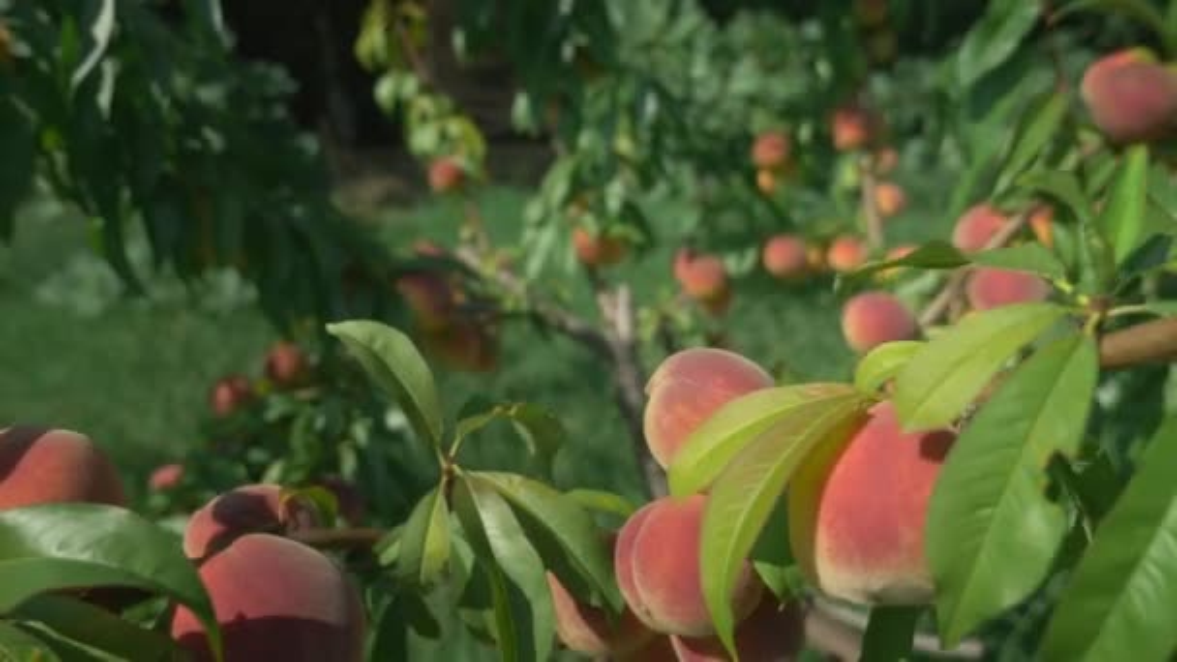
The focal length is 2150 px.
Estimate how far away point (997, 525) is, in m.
0.664
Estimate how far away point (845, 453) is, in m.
0.734
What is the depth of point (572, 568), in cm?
80.2
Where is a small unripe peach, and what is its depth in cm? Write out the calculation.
Position in the image: (868, 511)
Edge pixels: (848, 599), (891, 405)
Size in pixels = sqrt((891 - 848)^2 + (599 - 405)^2) = 199 px
True size ≈ 6.7 cm
Depth = focal length * true size / size in pixels = 2150 * 6.7 / 199 = 72.4 cm
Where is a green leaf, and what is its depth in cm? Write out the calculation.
Position in the image: (1007, 486)
Edge pixels: (945, 641), (1073, 335)
Size in pixels = sqrt((1073 - 945)^2 + (641 - 335)^2) = 332 px
True size ≈ 10.2 cm
Depth = focal length * true size / size in pixels = 2150 * 10.2 / 332 = 66.1 cm
